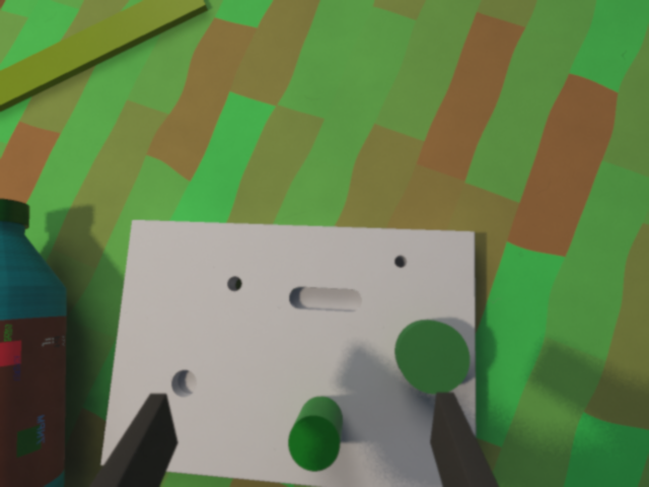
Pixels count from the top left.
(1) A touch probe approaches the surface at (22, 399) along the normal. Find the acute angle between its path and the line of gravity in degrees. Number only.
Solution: 69
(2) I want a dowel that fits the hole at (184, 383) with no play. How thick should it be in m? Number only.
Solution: 0.015
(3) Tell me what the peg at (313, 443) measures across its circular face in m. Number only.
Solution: 0.024
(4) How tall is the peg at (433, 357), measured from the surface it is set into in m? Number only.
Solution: 0.016
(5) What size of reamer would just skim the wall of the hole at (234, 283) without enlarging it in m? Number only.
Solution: 0.009
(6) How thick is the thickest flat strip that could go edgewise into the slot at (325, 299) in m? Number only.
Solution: 0.013
